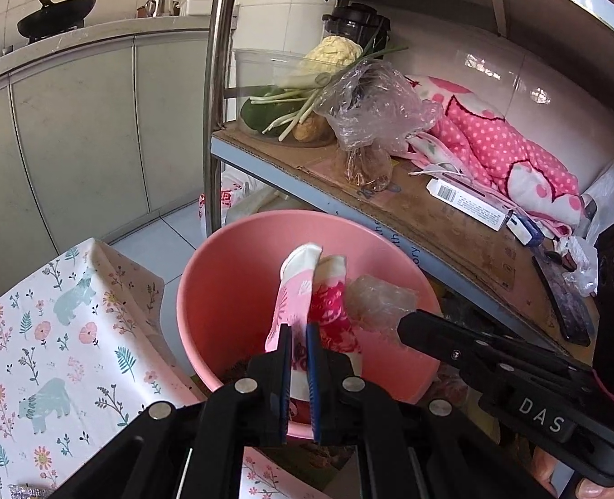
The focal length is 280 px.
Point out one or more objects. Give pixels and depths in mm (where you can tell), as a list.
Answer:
- crushed pink-and-red paper cup (324, 298): 152 mm
- pink bucket (229, 280): 271 mm
- floral tablecloth (43, 329)
- plastic film (379, 302)
- rack shelf (438, 230): 320 mm

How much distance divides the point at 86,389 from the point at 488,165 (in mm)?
663

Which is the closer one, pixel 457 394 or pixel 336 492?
pixel 336 492

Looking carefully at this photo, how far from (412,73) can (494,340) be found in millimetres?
644

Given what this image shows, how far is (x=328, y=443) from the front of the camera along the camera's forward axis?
63mm

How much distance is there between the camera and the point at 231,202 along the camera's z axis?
833 millimetres

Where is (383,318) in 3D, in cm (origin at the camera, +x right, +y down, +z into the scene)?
(4.7, 4.2, 16.4)

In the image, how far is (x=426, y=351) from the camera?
13.5 cm

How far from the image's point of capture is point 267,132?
422mm

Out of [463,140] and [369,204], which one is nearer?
[369,204]

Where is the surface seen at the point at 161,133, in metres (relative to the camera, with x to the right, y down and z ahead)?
(-0.496, -0.403, 0.809)

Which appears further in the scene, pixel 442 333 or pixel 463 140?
pixel 463 140

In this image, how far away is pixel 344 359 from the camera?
0.09 meters

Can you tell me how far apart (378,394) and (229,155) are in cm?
47.1

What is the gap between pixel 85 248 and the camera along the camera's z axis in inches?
9.29

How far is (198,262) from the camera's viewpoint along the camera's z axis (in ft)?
0.72

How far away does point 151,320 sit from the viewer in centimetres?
31.4

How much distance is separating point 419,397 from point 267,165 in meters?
0.37
